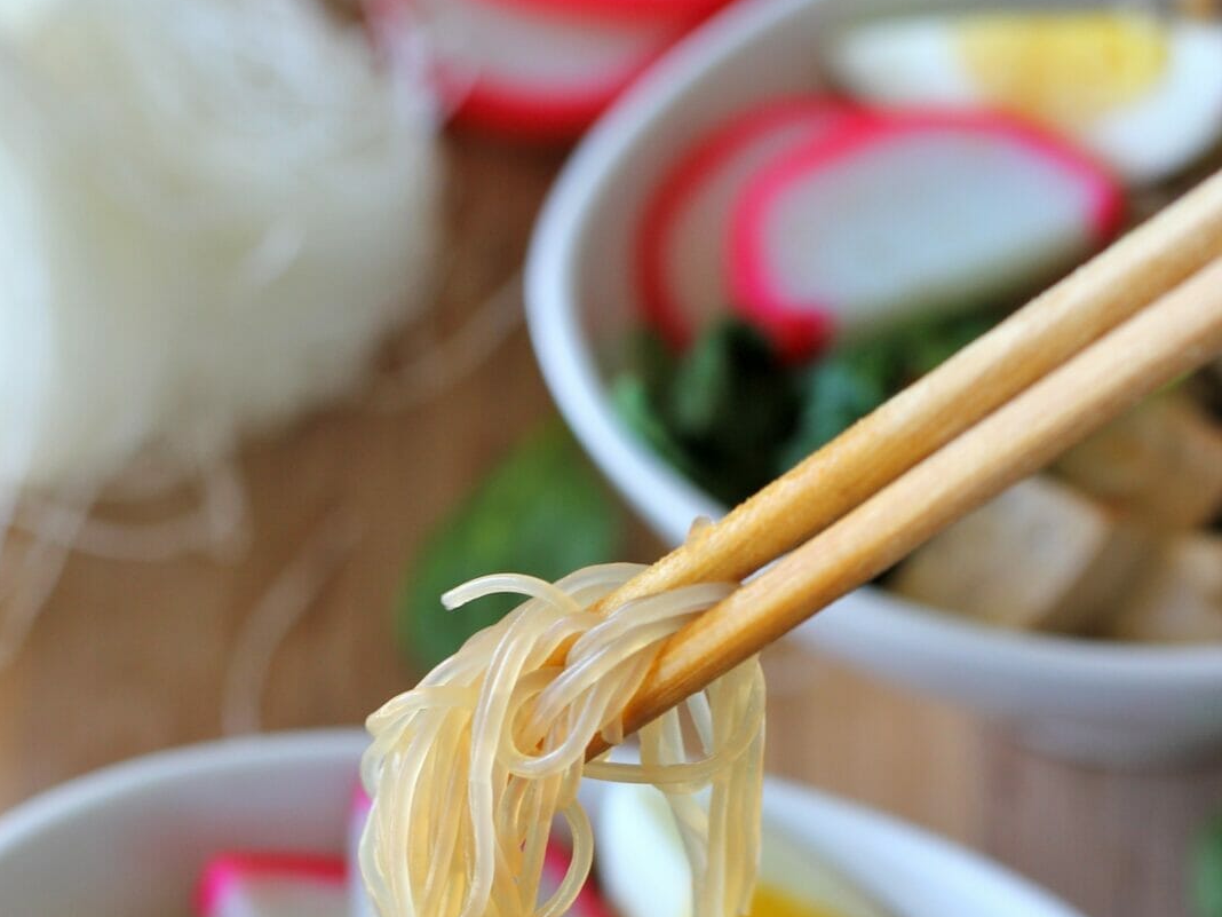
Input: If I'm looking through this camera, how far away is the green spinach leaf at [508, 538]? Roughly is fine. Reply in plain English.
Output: Seen from the camera, the green spinach leaf at [508, 538] lies at a depth of 16 inches.
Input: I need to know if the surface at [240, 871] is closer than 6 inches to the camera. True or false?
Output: false
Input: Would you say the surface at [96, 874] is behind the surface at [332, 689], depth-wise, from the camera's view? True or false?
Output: false
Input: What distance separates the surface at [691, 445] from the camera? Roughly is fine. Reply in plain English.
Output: The surface at [691, 445] lies at roughly 14 inches from the camera.
